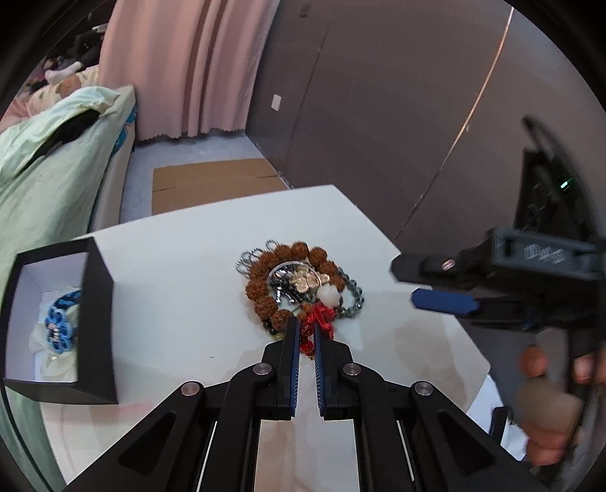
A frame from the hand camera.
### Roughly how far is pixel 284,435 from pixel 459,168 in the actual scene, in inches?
24.7

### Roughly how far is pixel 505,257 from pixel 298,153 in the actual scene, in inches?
42.8

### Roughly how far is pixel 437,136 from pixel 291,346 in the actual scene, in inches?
25.2

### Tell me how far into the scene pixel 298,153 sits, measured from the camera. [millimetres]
1020

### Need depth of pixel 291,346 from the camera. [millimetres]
92

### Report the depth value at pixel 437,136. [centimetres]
47.6

